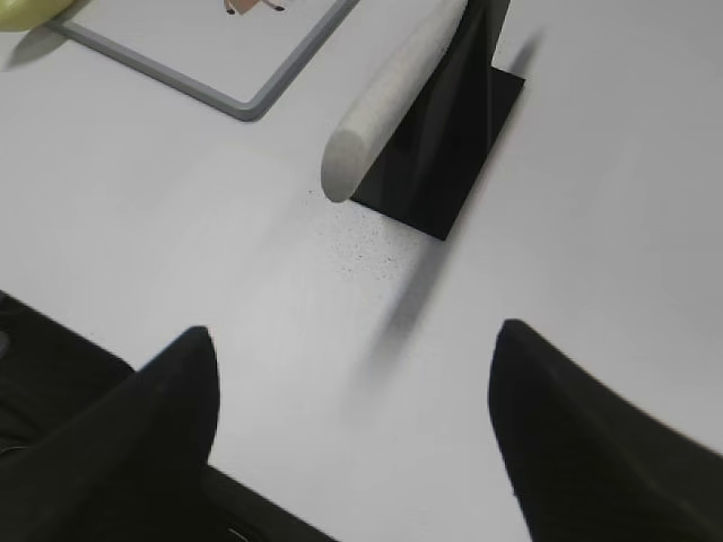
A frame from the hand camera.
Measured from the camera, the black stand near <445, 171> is 38.3 cm away.
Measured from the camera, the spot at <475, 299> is 34.8 cm away.
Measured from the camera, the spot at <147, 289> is 34.5 cm away.
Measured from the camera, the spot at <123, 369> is 33.5 cm away.
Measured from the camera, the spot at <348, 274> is 35.4 cm away.
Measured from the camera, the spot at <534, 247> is 36.6 cm away.
